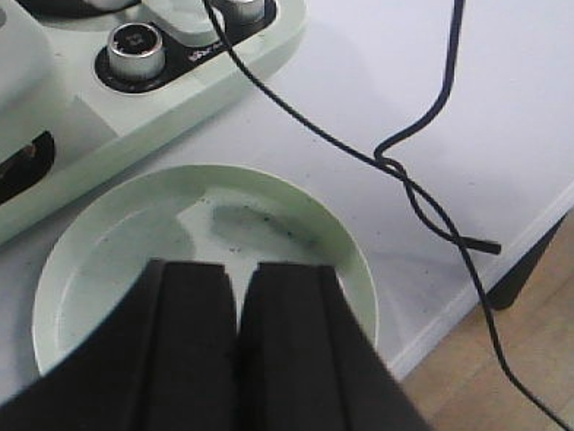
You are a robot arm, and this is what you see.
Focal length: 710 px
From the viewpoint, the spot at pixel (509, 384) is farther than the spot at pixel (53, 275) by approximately 36 inches.
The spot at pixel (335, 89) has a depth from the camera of 20 inches.
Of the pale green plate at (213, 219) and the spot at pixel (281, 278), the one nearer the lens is the spot at pixel (281, 278).
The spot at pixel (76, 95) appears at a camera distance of 16 inches.
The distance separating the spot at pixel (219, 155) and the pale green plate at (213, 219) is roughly 2 inches.
